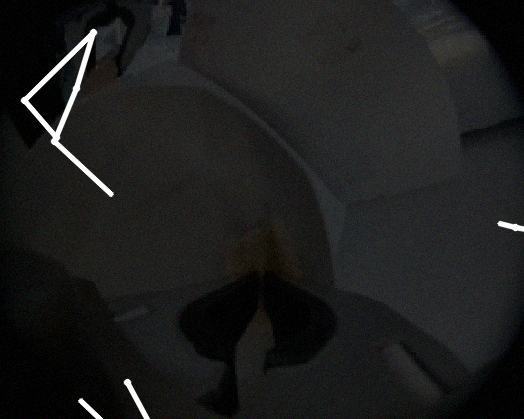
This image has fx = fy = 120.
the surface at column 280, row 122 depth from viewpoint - 190 mm
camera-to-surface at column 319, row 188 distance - 190 mm
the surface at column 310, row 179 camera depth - 186 mm
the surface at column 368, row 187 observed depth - 192 mm
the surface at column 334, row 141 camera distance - 169 mm
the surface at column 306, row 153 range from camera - 214 mm
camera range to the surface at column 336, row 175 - 214 mm
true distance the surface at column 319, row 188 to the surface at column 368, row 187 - 111 mm
